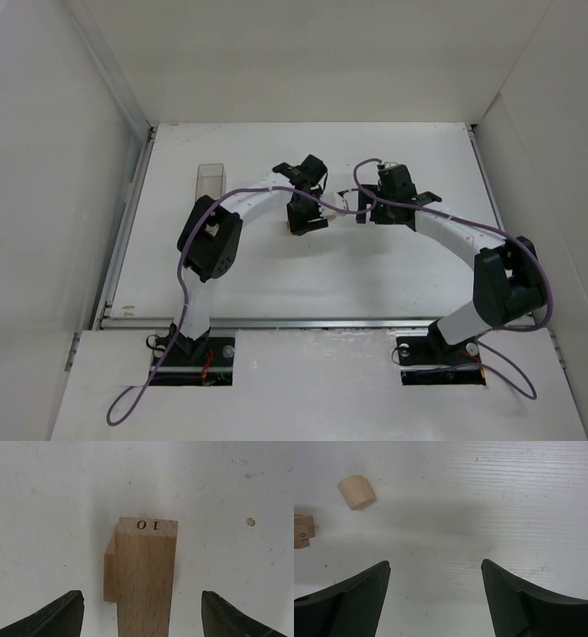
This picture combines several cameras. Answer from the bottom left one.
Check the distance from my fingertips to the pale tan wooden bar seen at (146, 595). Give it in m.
From the fingertips, the distance to the pale tan wooden bar seen at (146, 595) comes to 0.015 m.
